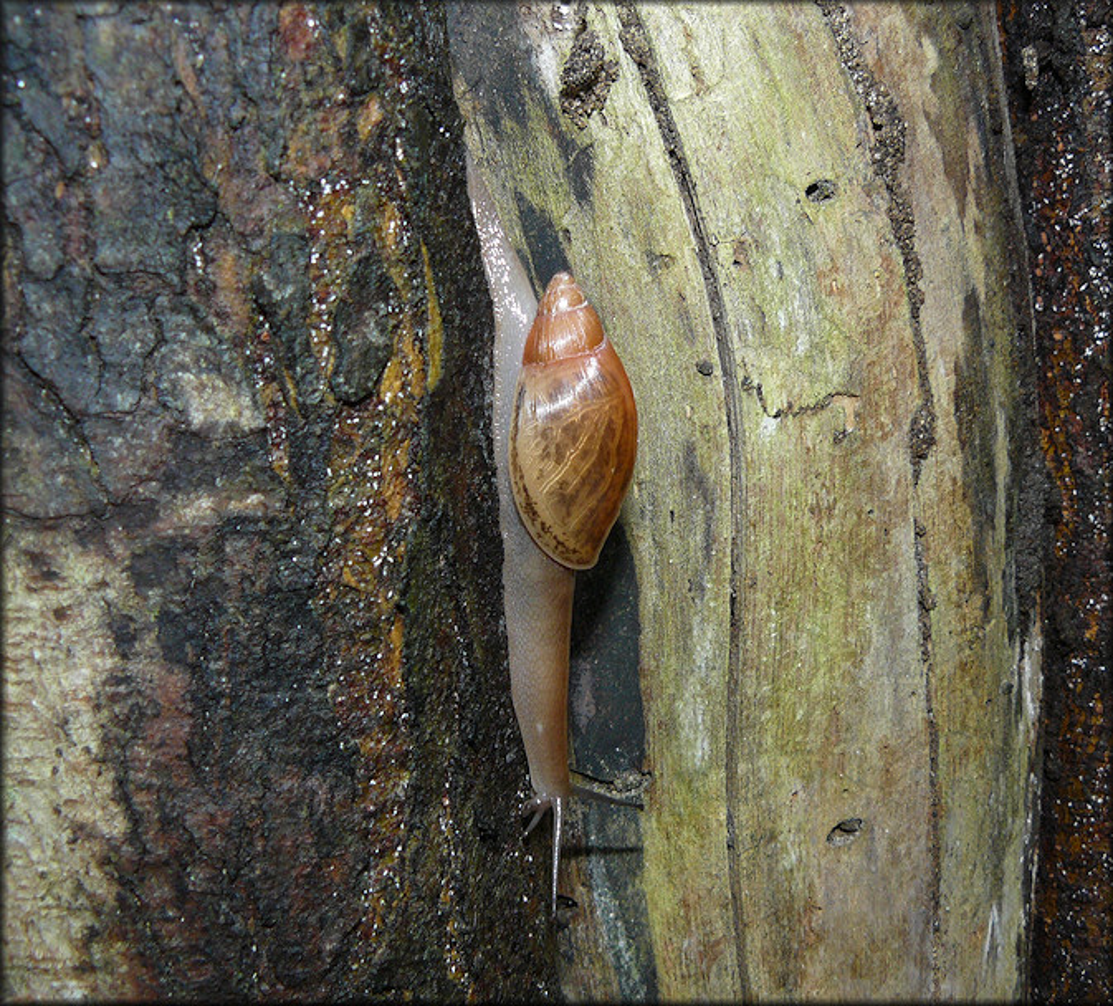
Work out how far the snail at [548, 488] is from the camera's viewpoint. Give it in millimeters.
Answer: 203mm
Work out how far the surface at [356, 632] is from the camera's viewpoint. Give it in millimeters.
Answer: 183mm
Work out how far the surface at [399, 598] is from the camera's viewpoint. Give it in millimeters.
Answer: 186mm
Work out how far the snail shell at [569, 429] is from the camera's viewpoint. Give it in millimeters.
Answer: 200mm
